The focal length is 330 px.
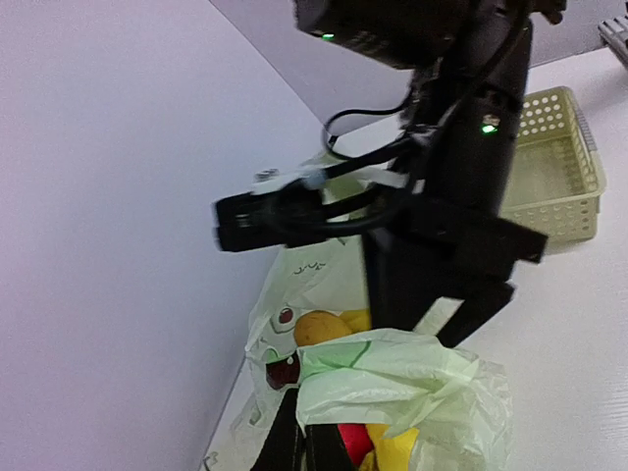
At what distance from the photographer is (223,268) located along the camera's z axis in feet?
1.958

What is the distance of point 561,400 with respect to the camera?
22.0 cm

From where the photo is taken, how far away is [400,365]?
0.289 ft

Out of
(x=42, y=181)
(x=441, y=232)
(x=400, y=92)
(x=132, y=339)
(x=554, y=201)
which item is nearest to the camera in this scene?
(x=441, y=232)

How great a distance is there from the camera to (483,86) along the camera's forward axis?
4.73 inches

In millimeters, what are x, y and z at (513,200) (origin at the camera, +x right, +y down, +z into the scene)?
(284, -39, 392)

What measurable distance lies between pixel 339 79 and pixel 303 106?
5.12 inches

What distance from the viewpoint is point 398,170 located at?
0.144 metres

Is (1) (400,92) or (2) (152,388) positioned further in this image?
(1) (400,92)

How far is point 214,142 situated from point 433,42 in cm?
56.9

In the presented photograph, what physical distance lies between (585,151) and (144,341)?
66.0 centimetres

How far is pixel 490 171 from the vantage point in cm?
12.8

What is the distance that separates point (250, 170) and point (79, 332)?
17.65 inches

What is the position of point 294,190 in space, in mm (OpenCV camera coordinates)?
(-4, -16, 140)

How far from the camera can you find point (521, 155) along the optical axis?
0.424m

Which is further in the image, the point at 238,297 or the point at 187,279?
the point at 238,297

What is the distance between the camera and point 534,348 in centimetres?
27.2
